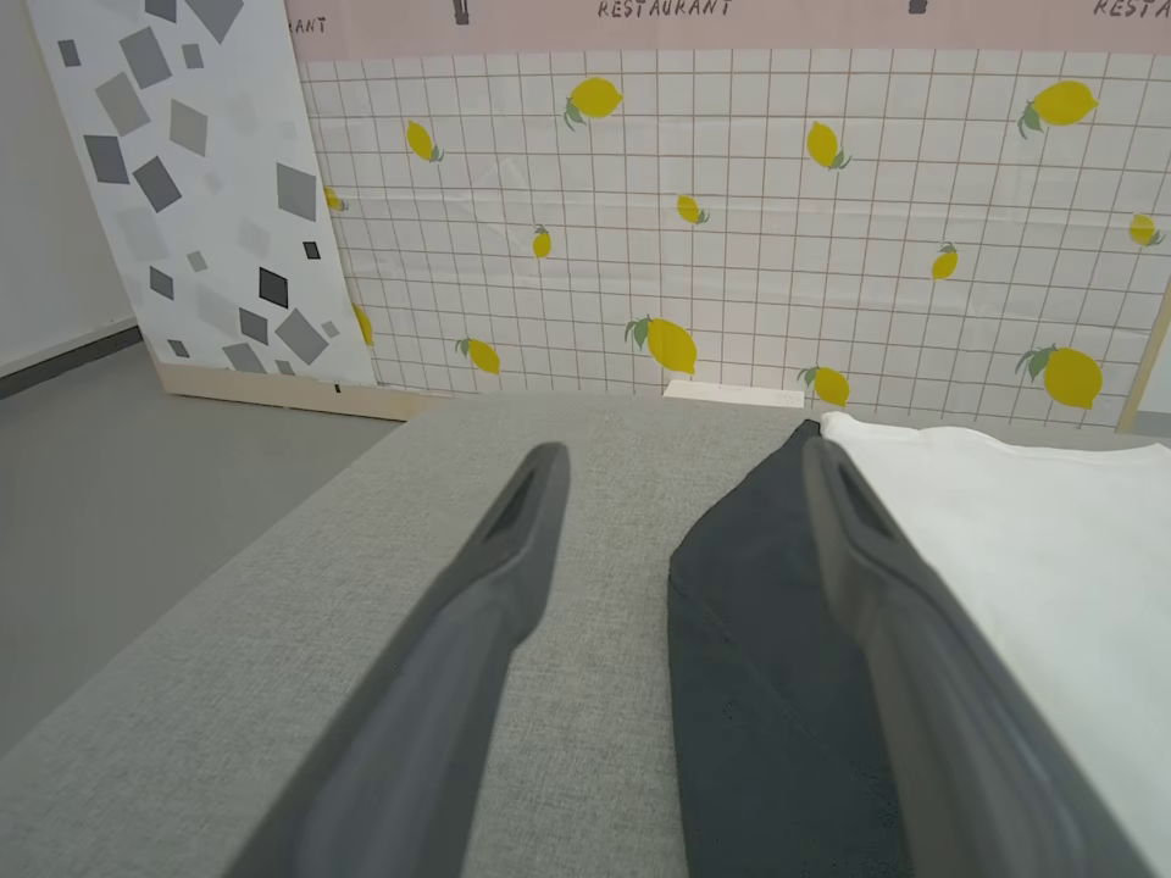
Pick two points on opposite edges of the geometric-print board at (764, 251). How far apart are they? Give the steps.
Actual span ≈ 46.6 cm
Opposite edges: (761, 385), (770, 49)
Apparent span = √((770 - 761)² + (385 - 49)²) = 336 px
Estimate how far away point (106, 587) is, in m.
0.82
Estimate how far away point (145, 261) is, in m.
1.13
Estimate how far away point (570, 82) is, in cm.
81.8
